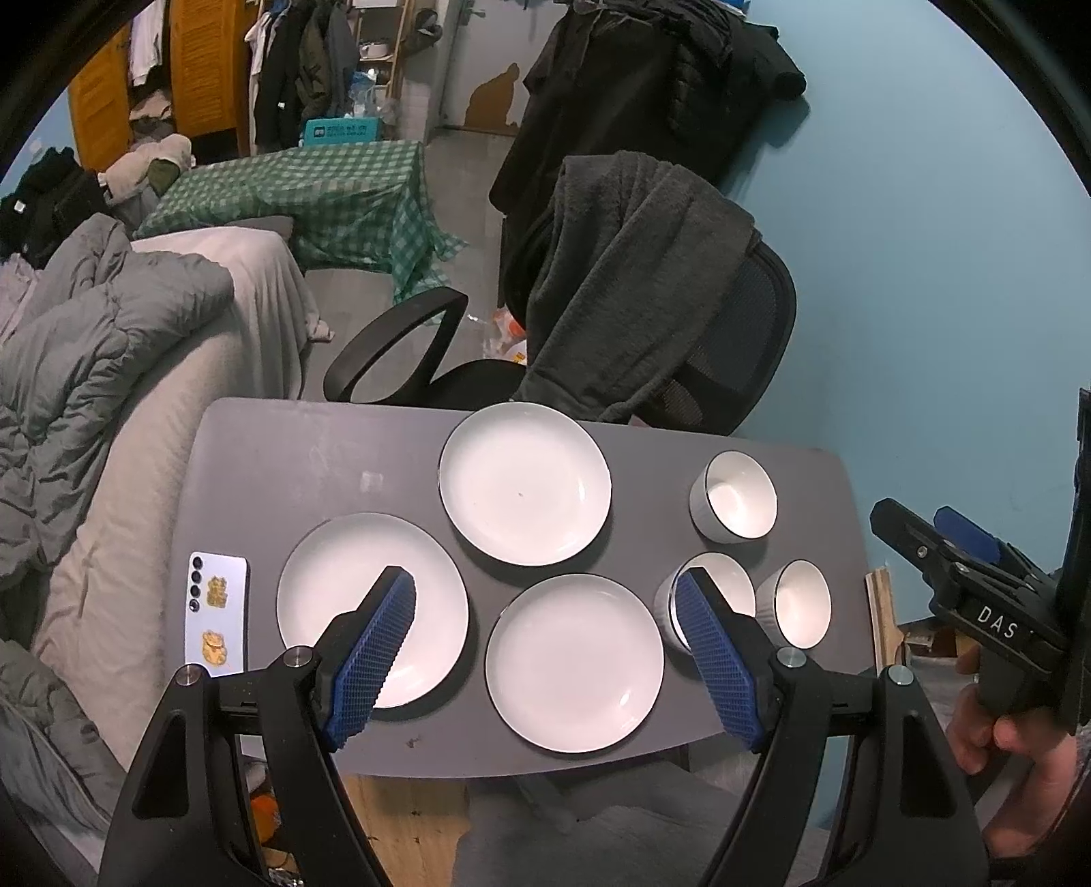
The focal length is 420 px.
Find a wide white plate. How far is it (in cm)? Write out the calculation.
Pixel: (524, 482)
Opposite edges: (439, 483), (610, 483)
Size in the image = 610 - 439 = 171 px
True size ≈ 17.1 cm
Distance from the camera = focal length * true size / size in the image = 420 * 17.1 / 171 = 42.0 cm
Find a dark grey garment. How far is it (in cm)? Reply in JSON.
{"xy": [649, 248], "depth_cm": 51.1}
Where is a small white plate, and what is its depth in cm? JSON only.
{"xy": [573, 657], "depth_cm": 36.3}
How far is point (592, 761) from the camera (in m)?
0.325
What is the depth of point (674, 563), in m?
0.444
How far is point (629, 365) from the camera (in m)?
0.640
